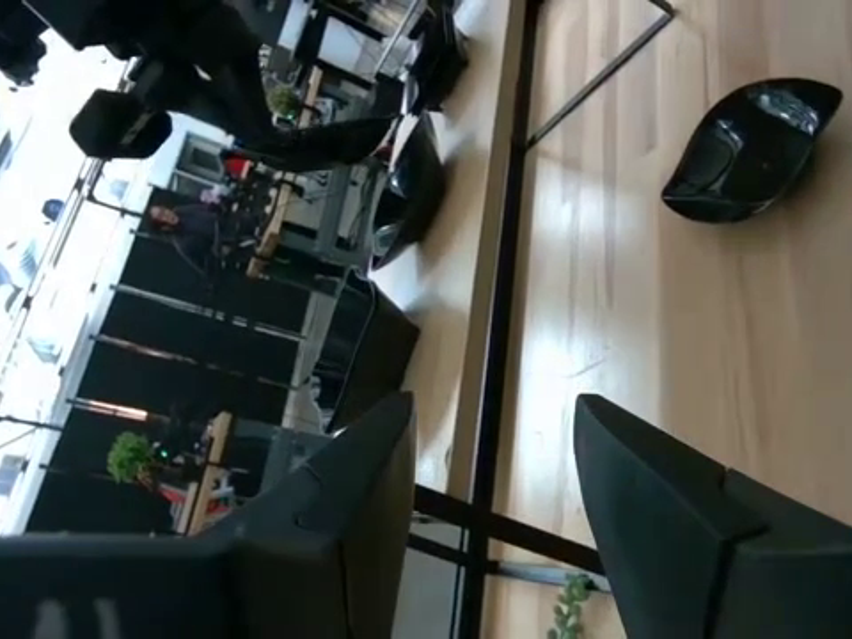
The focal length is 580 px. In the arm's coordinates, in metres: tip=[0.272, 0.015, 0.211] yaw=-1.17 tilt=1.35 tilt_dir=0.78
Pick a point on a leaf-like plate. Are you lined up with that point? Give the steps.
Leaf-like plate: pixel (751, 144)
Going straight down, the gripper lands: right of the picture
Offset right in the picture ≈ 0.029 m (measured parallel to the ground, though from here the point appears left of the landing spot)
Offset up in the picture ≈ 0.228 m
Picture right, in the arm's axes = (cos(yaw), sin(yaw)) = (cos(-1.17), sin(-1.17)) = (0.390, -0.921)
Picture up, in the arm's axes = (-sin(yaw), cos(yaw)) = (0.921, 0.390)
Move = offset right · picture right + offset up · picture up = 0.029 · (0.390, -0.921) + 0.228 · (0.921, 0.390) = (0.221, 0.062) m
Target = tip + move = (0.272, 0.015) + (0.221, 0.062) = (0.493, 0.077) m
Length of the move = √(0.221² + 0.062²) = 0.230 m
Lined up (within 0.02 m)? 0.230 ≥ 0.02, so no
